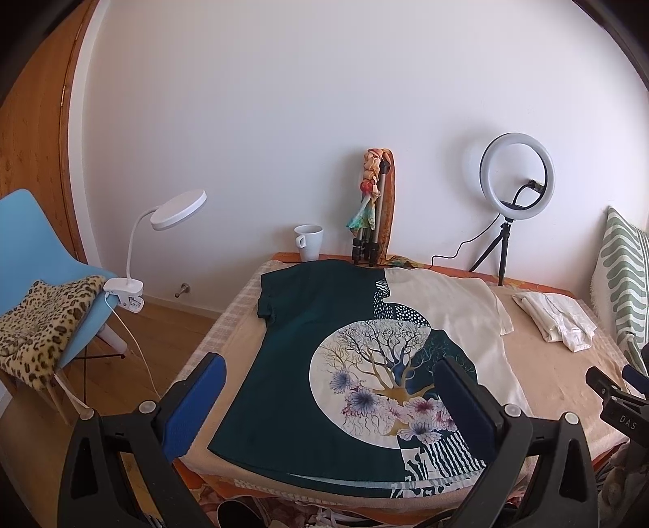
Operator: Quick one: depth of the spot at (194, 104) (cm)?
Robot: 62.6 cm.
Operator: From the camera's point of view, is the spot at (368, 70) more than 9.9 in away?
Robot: Yes.
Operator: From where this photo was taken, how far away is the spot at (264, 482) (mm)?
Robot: 209 mm.
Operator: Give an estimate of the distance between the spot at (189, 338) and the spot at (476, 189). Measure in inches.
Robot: 46.0 in.
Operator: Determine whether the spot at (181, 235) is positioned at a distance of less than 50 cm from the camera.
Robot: No.
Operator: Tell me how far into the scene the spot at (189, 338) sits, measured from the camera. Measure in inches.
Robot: 35.3 in.
